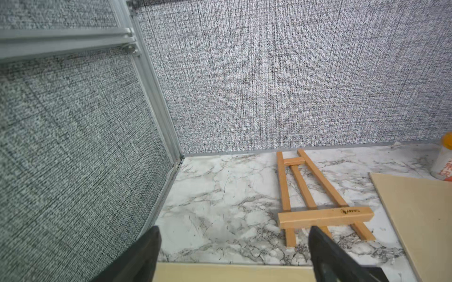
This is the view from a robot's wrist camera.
(1) how far is the wooden easel off the gripper centerline, left or right? Roughly is fine.
Solution: In the left-right direction, the wooden easel is displaced from the claw by 23cm to the right.
